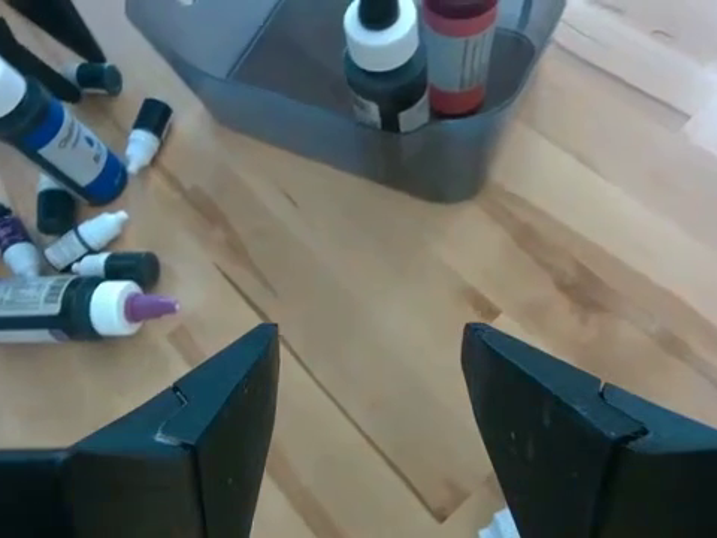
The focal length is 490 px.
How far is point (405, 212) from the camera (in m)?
0.256
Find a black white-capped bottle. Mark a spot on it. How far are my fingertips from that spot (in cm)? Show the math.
Where the fingertips would meet: pixel (383, 352), depth: about 10.9 cm
Black white-capped bottle: pixel (386, 59), depth: about 18.1 cm
Ahead = object depth - fingertip depth = 18.1 - 10.9 = 7.2 cm
Right of the fingertips: about 0.8 cm
Down from the fingertips: about -9.7 cm
Total distance = sqrt(ahead^2 + right^2 + down^2) = sqrt(7.2^2 + 0.8^2 + (-9.7)^2) = 12.1 cm
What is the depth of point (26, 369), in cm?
26.2
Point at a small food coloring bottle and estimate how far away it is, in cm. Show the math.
Position in the image: (47, 308)
Opposite edges: (60, 275), (63, 341)
Size in the image = sqrt((63 - 60)^2 + (341 - 275)^2) = 66 px
Physical size: about 3.3 cm
Depth = focal length * physical size / size in the image = 490 * 3.3 / 66 = 24.5 cm
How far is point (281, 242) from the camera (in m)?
0.263
